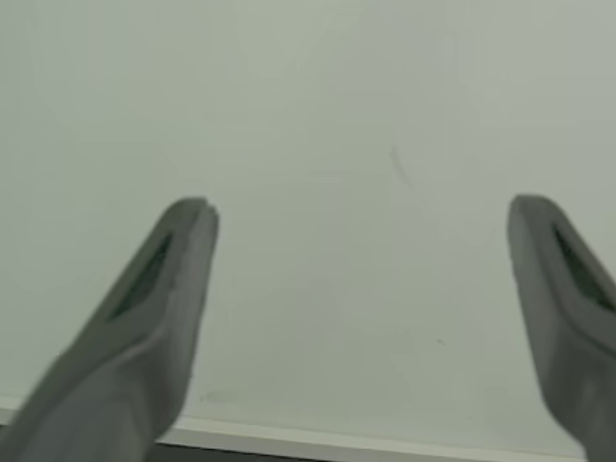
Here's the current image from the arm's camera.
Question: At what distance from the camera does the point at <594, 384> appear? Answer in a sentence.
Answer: From where the picture was taken, the point at <594, 384> is about 7.8 cm away.

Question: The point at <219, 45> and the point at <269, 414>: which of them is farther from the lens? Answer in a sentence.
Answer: Between the point at <219, 45> and the point at <269, 414>, the greater distance from the camera belongs to the point at <269, 414>.

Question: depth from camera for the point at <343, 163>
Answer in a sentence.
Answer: The photo places the point at <343, 163> at a depth of 59.1 cm.

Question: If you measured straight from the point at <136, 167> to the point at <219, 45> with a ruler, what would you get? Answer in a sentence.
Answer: From the point at <136, 167> to the point at <219, 45> it is 12.7 cm.

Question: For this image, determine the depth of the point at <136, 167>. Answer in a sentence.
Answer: The point at <136, 167> sits 59.9 cm from the camera.

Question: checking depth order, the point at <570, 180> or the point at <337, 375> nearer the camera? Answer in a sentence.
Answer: Comparing how far the point at <570, 180> and the point at <337, 375> are from the camera, the nearer is the point at <570, 180>.

